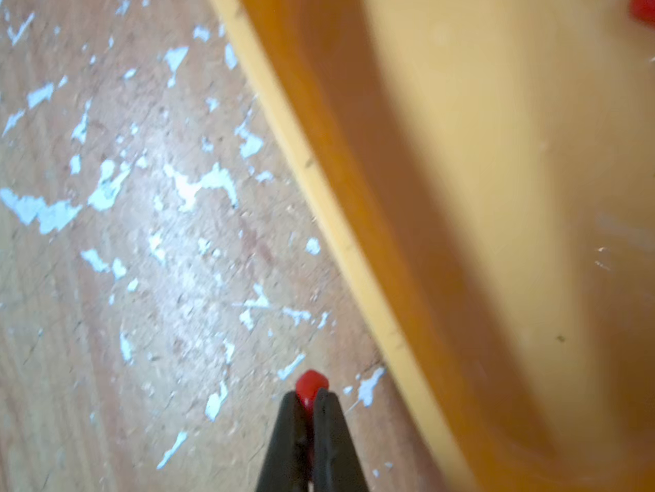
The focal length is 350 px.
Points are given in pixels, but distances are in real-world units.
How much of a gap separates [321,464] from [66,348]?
137 millimetres

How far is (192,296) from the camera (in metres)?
0.15

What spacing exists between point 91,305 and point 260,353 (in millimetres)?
76

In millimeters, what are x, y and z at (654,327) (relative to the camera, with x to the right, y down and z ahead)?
(123, 28, 136)

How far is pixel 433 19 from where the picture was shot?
0.13 metres

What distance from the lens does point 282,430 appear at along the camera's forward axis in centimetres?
8.1

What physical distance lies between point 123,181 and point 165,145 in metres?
0.02

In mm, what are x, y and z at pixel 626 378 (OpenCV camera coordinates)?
(113, 46, 139)

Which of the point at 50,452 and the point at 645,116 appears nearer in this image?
the point at 645,116

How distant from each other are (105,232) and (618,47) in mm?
216

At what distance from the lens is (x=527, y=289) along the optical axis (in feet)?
0.45

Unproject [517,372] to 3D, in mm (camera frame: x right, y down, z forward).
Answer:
(74, 45, 141)

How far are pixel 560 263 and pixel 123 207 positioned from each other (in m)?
0.18

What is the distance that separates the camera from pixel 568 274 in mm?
137

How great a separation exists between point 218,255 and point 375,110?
8.5cm

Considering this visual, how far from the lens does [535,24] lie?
0.13 m

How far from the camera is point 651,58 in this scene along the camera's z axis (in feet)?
0.42

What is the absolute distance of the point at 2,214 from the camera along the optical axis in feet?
0.49

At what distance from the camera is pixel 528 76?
13.1cm
